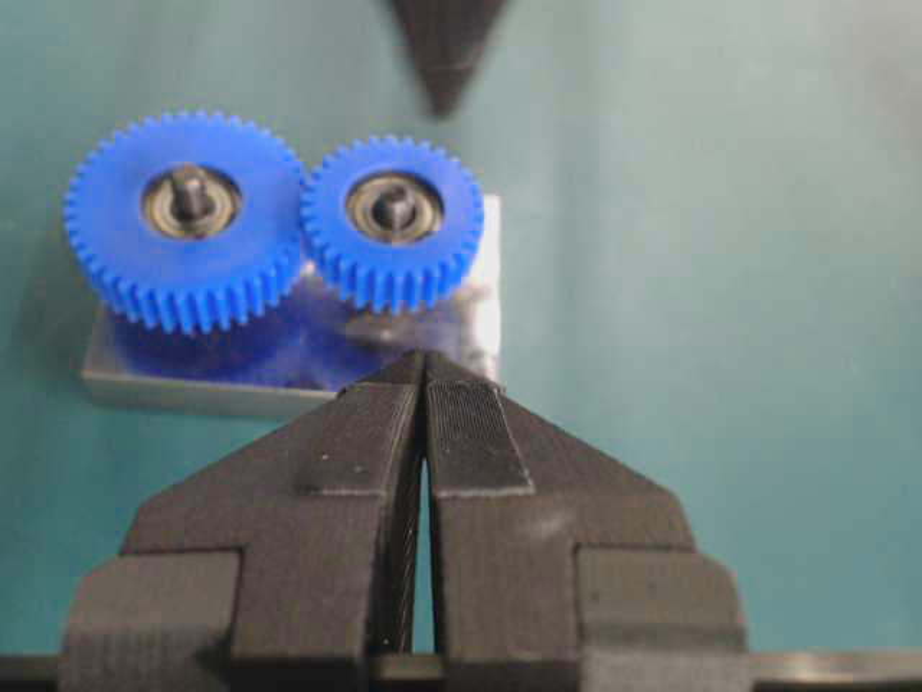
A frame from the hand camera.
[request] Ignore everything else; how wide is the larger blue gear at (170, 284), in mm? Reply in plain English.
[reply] The estimated width of the larger blue gear at (170, 284) is 76 millimeters.
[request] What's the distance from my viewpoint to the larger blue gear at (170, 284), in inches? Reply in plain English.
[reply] The distance from the camera to the larger blue gear at (170, 284) is 11.4 inches.
